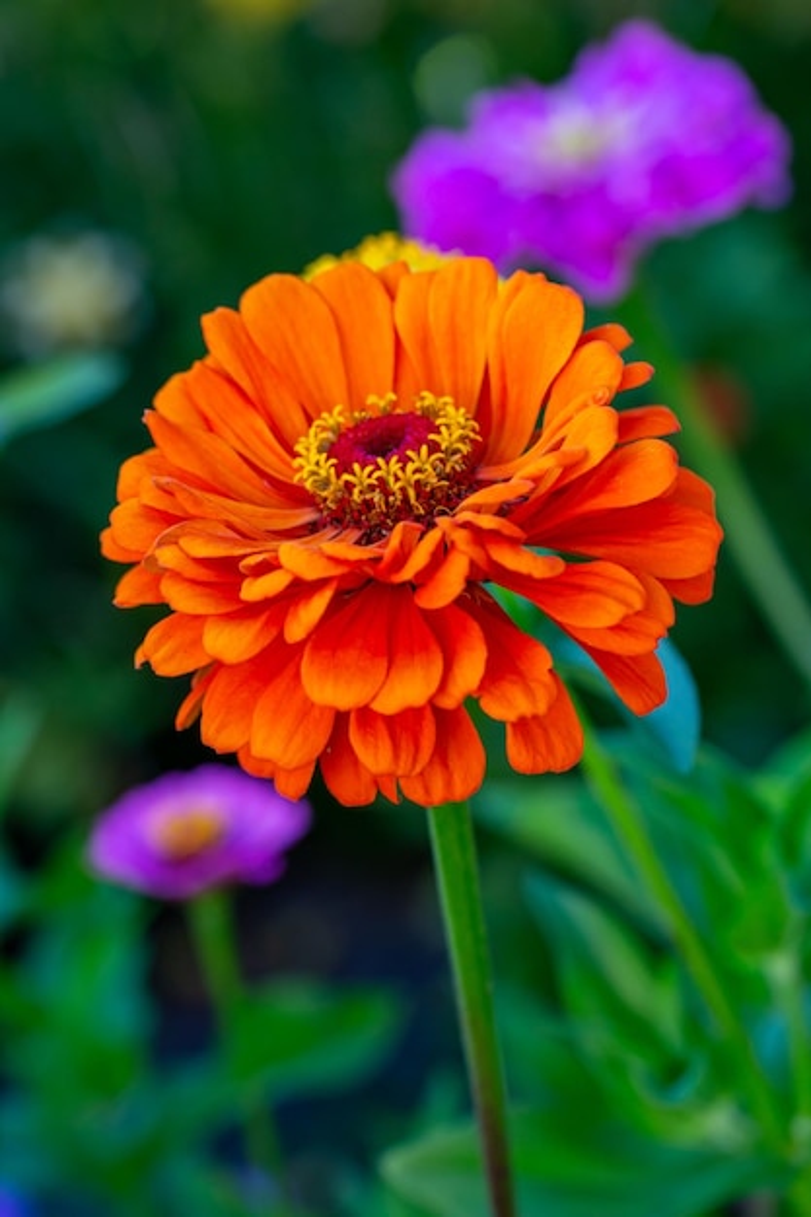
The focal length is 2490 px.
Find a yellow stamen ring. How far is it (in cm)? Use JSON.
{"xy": [387, 461], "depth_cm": 32.6}
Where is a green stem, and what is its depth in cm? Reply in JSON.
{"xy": [681, 932], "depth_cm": 35.2}
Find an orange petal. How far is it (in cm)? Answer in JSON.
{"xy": [526, 360], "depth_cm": 31.9}
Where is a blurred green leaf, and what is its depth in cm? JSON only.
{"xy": [607, 969], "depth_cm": 43.2}
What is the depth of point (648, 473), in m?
0.30
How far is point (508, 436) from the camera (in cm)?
33.1
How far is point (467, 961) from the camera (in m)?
0.32
